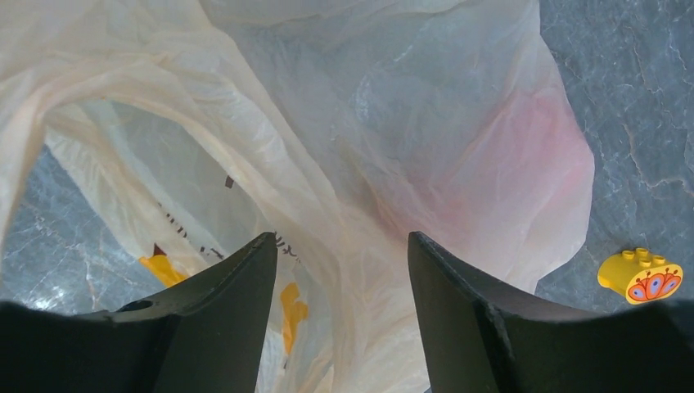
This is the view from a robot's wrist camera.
<question>Give the yellow-orange toy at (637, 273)'s coordinates in the camera frame, in centimeters, with axes x right, y down, z forward.</question>
<answer>(27.0, 7.0, 32.4)</answer>
